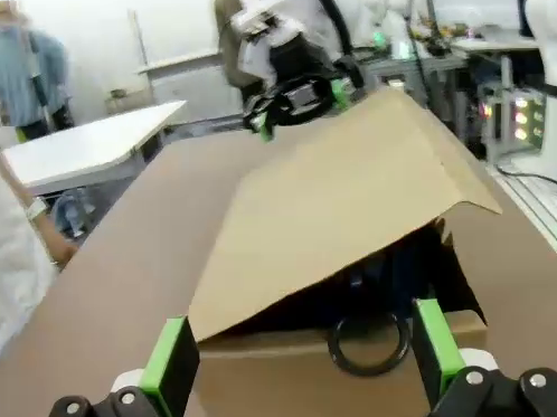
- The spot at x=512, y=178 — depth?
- 29.9 inches
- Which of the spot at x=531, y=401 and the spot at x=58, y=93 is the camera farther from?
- the spot at x=58, y=93
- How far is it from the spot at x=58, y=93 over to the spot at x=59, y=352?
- 93.9 inches
